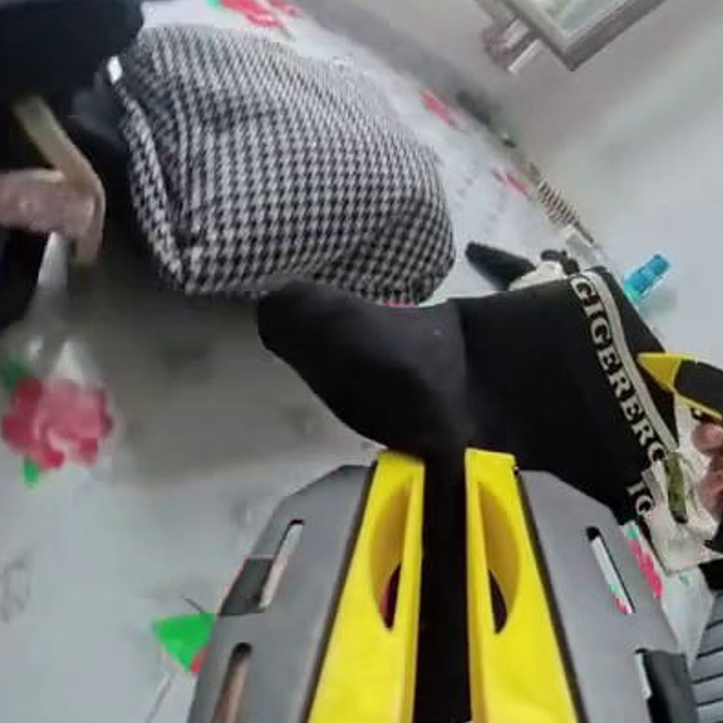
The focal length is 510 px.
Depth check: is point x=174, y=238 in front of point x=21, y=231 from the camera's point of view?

no

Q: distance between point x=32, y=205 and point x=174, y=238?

11.3cm

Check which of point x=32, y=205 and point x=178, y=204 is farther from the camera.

point x=178, y=204

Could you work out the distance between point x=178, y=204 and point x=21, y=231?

11.7cm

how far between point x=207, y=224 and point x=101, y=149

9.1cm

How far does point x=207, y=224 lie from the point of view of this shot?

34.7cm

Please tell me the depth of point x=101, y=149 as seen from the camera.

31.6cm

